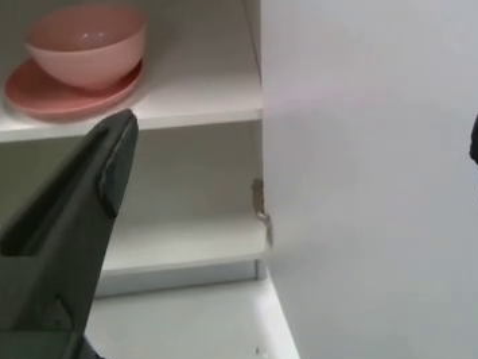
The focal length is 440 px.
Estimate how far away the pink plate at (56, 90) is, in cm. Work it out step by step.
True size ≈ 14.8 cm
Edges: (6, 89), (131, 92)
Apparent size = √((131 − 6)² + (92 − 89)²) = 125 px
Depth = focal length × true size ÷ apparent size = 440 × 14.8 ÷ 125 = 52.1 cm
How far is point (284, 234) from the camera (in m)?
0.54
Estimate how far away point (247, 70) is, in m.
0.56
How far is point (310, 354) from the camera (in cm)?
54.3
